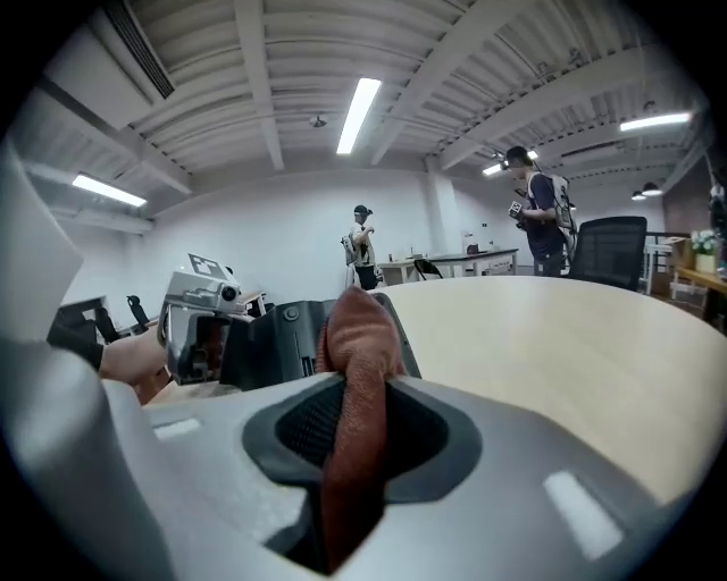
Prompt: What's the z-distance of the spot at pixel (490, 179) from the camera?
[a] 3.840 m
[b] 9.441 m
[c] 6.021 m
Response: a

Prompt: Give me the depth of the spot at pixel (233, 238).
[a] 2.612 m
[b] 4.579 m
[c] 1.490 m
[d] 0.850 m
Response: a

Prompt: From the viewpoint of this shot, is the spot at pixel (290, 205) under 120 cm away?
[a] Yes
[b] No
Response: b

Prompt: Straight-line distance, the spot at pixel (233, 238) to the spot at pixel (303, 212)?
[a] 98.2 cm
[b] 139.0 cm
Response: b

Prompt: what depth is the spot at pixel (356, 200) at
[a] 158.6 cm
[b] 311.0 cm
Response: b

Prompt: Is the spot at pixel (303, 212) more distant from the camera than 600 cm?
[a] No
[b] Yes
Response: a

